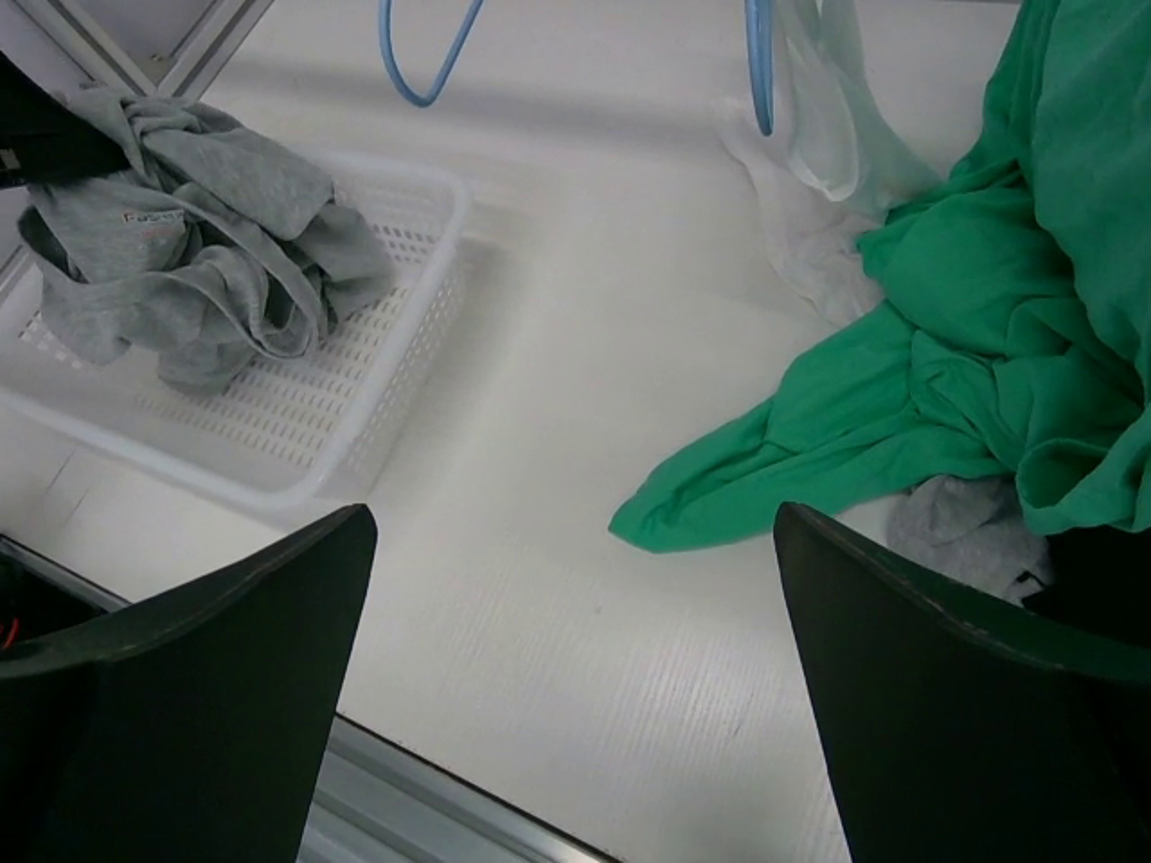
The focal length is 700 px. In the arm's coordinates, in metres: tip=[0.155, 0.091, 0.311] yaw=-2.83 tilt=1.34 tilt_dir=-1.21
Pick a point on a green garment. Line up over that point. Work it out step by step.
Green garment: pixel (864, 432)
Where the gripper would land: (688, 687)
Gap right in the image ≈ 0.118 m
Gap up in the image ≈ 0.139 m
Image right, in the arm's axes = (cos(yaw), sin(yaw)) = (cos(-2.83), sin(-2.83)) = (-0.952, -0.307)
Image up, in the arm's axes = (-sin(yaw), cos(yaw)) = (0.307, -0.952)
Move = gap right × image right + gap up × image up = 0.118 × (-0.952, -0.307) + 0.139 × (0.307, -0.952) = (-0.070, -0.169) m
Target = tip + move = (0.155, 0.091) + (-0.070, -0.169) = (0.085, -0.078) m
Distance to move = √((-0.070)² + (-0.169)²) = 0.183 m
Lined up before moving (within 0.02 m)? 0.183 ≥ 0.02, so no
